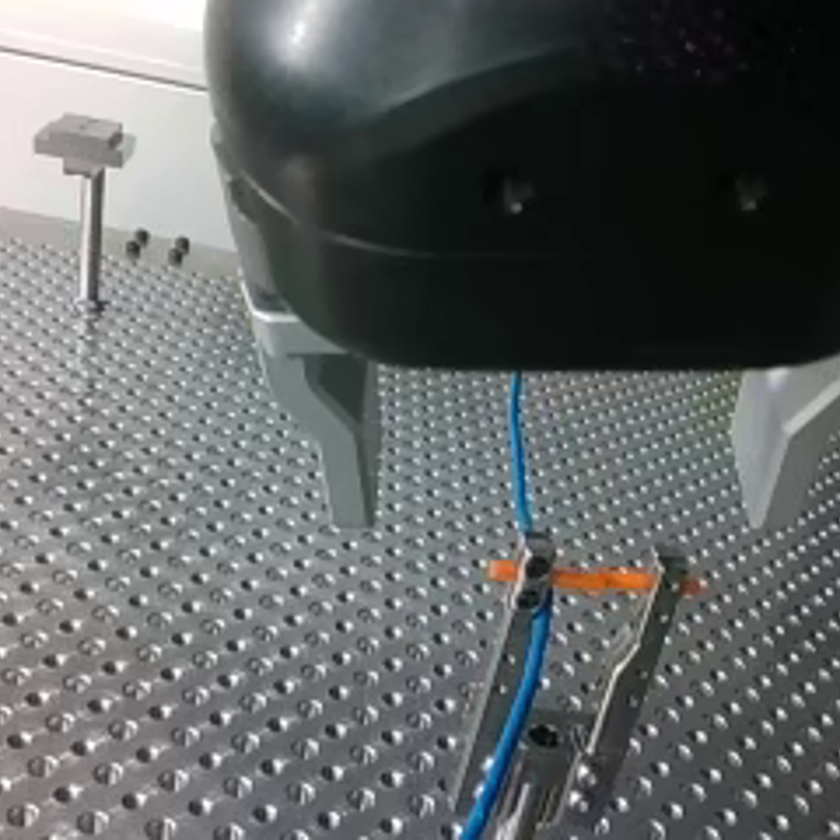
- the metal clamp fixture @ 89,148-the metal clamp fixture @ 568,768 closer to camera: the metal clamp fixture @ 568,768
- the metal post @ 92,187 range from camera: 62 cm
